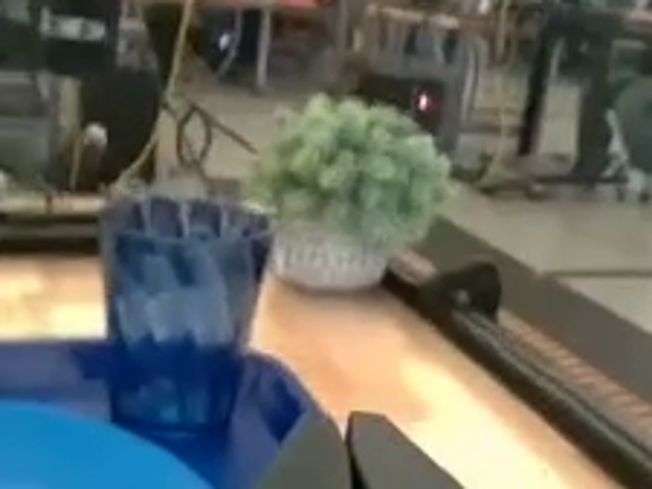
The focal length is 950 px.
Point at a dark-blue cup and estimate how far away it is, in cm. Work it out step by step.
Position in the image: (186, 334)
Opposite edges: (186, 201), (186, 432)
Apparent size = 432 - 201 = 231 px
Actual size ≈ 11.8 cm
Distance = focal length * actual size / apparent size = 950 * 11.8 / 231 = 48.5 cm
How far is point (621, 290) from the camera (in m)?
3.239
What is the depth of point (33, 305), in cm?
63.4
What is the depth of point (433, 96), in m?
4.660
